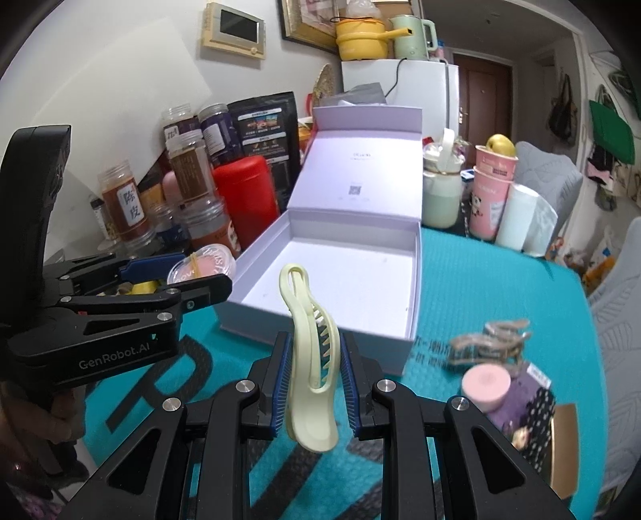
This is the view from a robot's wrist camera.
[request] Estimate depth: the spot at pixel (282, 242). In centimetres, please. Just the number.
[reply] 40.7
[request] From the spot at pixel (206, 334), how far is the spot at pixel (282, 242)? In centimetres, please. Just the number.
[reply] 19.6
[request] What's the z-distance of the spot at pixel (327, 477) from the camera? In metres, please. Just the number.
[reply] 0.150
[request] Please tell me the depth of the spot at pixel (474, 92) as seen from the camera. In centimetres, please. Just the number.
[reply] 223.5
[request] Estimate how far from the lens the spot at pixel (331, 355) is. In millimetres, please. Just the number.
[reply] 112
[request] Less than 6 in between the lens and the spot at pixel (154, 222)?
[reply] no
